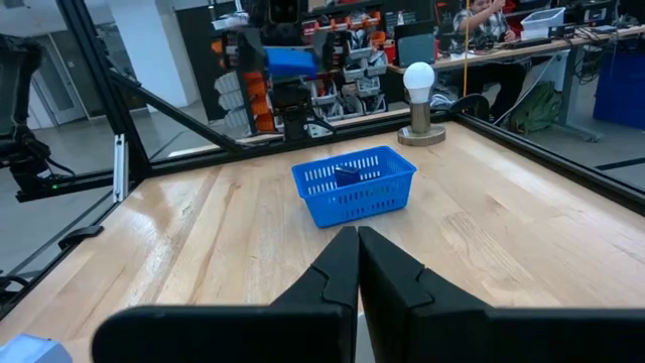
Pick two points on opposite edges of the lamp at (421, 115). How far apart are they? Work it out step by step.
True span ≈ 16.2 cm
Edge pixels: (421, 62), (421, 145)
Span in pixels = 145 - 62 = 83 px
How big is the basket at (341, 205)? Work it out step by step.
True span ≈ 14.8 cm
Edge pixels: (302, 198), (414, 172)
Span in pixels = √((414 - 302)² + (198 - 172)²) = 115 px
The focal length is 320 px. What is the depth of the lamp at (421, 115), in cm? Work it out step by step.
Depth = focal length × true span / span in pixels = 320 × 16.2 / 83 = 62.5 cm
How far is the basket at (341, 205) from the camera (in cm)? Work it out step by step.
Depth = focal length × true span / span in pixels = 320 × 14.8 / 115 = 41.2 cm
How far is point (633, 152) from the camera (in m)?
2.166
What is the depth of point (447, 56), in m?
2.302
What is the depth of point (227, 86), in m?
2.703
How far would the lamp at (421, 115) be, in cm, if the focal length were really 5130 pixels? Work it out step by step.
Depth = focal length × true span / span in pixels = 5130 × 16.2 / 83 = 1001.3 cm
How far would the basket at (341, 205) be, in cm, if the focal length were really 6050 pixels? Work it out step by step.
Depth = focal length × true span / span in pixels = 6050 × 14.8 / 115 = 778.6 cm
